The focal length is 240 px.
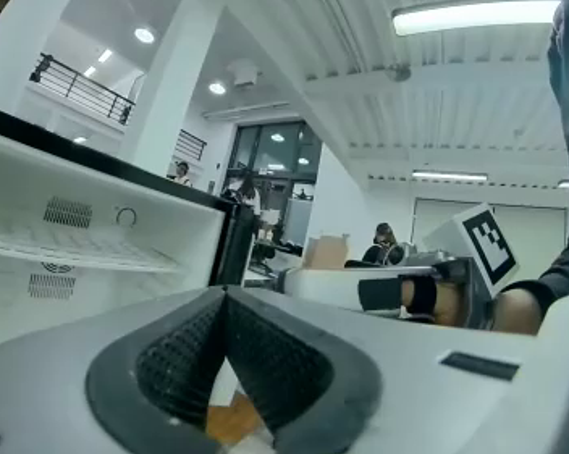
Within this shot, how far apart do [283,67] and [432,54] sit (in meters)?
1.383

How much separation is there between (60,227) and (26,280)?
0.395 ft

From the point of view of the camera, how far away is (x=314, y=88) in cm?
243.2

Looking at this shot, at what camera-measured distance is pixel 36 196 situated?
27.9cm

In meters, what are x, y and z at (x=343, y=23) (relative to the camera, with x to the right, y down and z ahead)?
(0.586, -1.607, 1.605)

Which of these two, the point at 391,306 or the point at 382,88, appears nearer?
the point at 391,306

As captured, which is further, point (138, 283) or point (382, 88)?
point (382, 88)

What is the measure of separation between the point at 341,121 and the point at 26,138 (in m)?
3.685

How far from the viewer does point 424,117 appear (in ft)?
9.310

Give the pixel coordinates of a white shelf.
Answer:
(80, 249)

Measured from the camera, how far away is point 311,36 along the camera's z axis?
1820 mm

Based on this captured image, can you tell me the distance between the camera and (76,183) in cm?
33.9

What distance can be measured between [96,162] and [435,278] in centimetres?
33.2

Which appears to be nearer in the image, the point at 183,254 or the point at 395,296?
the point at 395,296

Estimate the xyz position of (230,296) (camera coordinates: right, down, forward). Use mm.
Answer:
(-22, 31, 106)

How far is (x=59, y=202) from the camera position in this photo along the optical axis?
0.319 meters

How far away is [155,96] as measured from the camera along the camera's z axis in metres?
0.984

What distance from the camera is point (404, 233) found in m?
5.323
